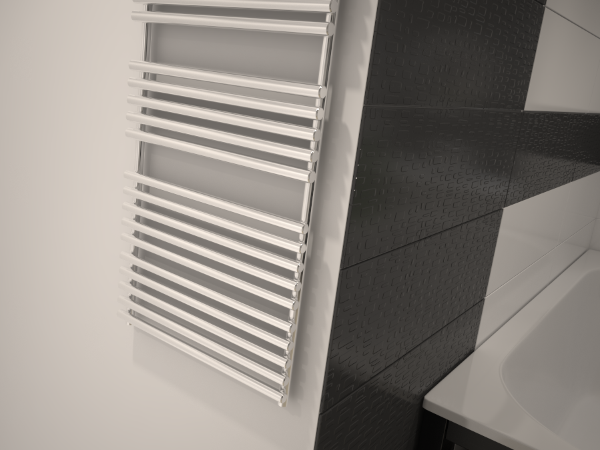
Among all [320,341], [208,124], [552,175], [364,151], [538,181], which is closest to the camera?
[364,151]

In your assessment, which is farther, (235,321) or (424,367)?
(424,367)

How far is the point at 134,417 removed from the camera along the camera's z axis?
1425mm

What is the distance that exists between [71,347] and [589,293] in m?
2.39

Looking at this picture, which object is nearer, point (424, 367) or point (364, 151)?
point (364, 151)

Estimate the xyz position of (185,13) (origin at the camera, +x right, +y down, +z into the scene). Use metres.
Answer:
(-0.21, -0.39, 1.08)

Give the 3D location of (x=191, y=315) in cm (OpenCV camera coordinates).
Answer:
(-22, 18, 119)

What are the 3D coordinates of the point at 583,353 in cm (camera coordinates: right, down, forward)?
(138, 63, 293)

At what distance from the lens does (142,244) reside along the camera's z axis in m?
1.24

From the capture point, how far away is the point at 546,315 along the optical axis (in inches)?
87.4

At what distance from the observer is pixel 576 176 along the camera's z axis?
8.24 feet

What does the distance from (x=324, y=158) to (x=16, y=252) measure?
3.52 ft

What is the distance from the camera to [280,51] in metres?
1.02

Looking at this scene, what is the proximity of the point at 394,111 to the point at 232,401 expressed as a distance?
26.1 inches

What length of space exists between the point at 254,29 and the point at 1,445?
1.60 m

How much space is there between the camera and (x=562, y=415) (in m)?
2.71

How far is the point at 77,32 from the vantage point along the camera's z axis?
53.1 inches

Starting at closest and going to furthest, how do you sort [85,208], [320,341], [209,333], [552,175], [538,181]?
[320,341]
[209,333]
[85,208]
[538,181]
[552,175]

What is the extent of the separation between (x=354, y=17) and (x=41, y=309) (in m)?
1.19

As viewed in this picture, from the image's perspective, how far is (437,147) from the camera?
1222mm

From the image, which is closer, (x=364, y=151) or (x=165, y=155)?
(x=364, y=151)

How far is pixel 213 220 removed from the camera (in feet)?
3.63

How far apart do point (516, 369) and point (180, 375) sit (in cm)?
117
